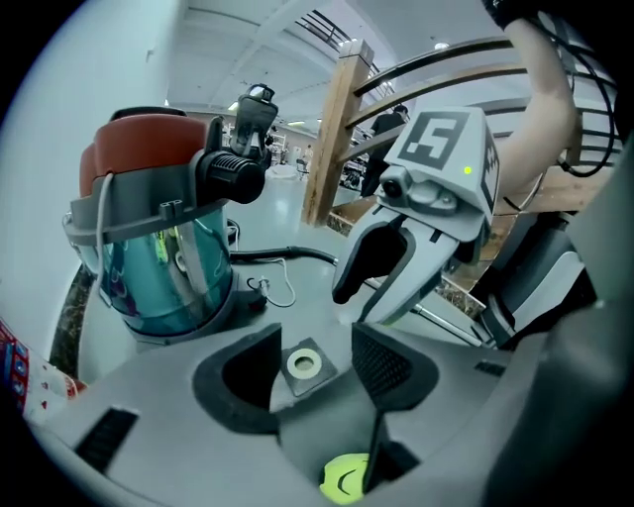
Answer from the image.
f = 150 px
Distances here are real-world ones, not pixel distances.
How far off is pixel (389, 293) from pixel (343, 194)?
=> 124.8 inches.
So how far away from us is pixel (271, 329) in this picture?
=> 3.2 inches.
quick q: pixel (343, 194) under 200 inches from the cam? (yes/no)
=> Yes.
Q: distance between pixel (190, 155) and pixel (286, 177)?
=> 153.3 inches.
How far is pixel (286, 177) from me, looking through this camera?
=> 139.6 inches.
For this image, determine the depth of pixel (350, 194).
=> 127.2 inches.
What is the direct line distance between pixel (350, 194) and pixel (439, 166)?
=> 136.5 inches.
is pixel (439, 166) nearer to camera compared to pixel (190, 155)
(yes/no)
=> Yes.
